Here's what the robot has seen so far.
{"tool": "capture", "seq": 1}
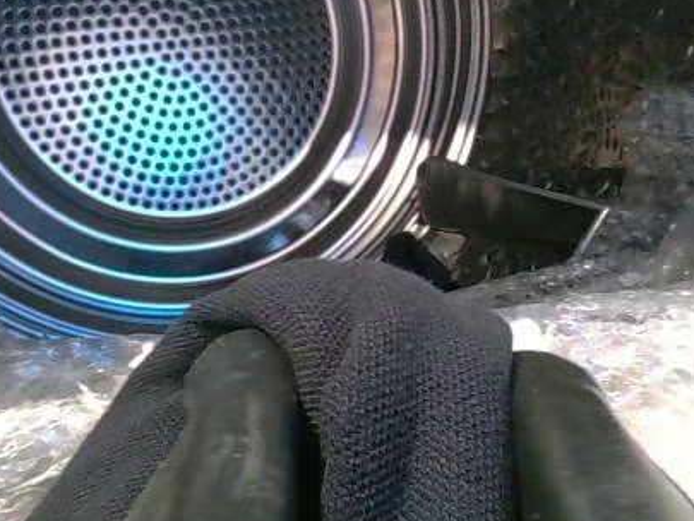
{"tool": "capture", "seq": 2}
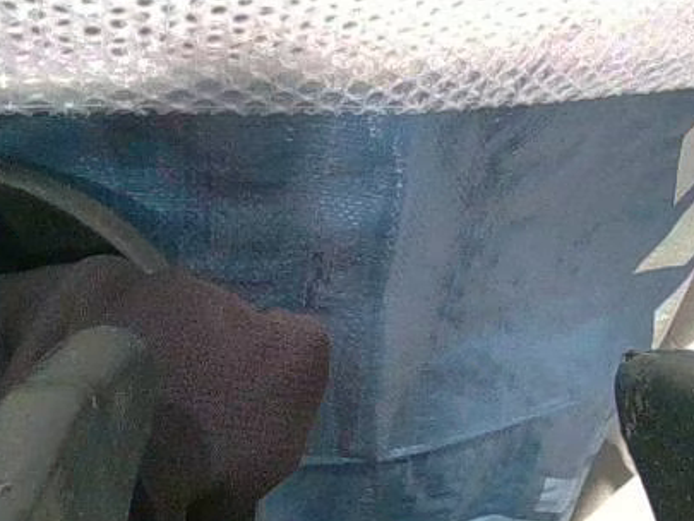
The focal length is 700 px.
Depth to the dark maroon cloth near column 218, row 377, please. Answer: ~0.133 m
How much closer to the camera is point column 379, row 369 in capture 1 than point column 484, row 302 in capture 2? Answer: 0.268 m
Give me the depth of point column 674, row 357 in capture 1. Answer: ~0.135 m
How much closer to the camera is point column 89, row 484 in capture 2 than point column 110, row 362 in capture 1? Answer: 0.095 m
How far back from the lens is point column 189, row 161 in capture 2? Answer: ~0.249 m
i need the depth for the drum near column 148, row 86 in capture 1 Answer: ~0.671 m
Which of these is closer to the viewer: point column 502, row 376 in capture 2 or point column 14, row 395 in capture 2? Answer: point column 14, row 395 in capture 2
